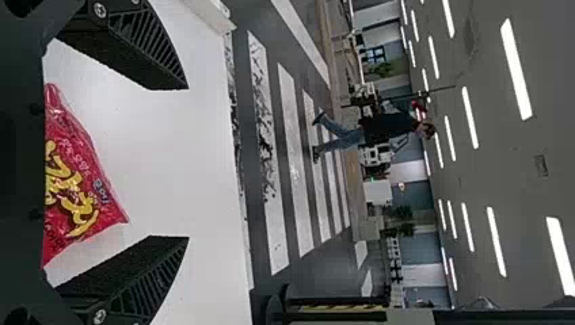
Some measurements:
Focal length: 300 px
Question: How far from the camera would you say the spot at (277,50) is? Measure in feet.
Answer: approx. 11.6 feet

Question: Which of the red bag seen at (75,182) and the spot at (468,249) is at the greater distance from the camera?
Answer: the spot at (468,249)

Question: Report the depth value at the spot at (360,18). Measure in feet.
Answer: approx. 42.7 feet

Question: Quick one: depth of the spot at (258,220)? Measure in feet.
Answer: approx. 7.9 feet

Question: Looking at this photo, what's the depth of the spot at (304,144)? Measure in feet.
Answer: approx. 13.1 feet

Question: Farther one, the spot at (324,214) or the spot at (349,226)?
Answer: the spot at (349,226)

